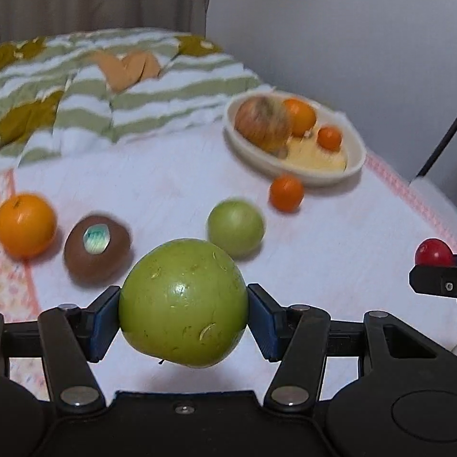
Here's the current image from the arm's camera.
Find the depth of the big green apple. (in inches) Use a full sentence.
Answer: The z-distance from the camera to the big green apple is 4.8 inches.
How wide does the hand have to open to take the big green apple? (in inches) Use a full sentence.
Answer: The big green apple is roughly 1.9 inches across.
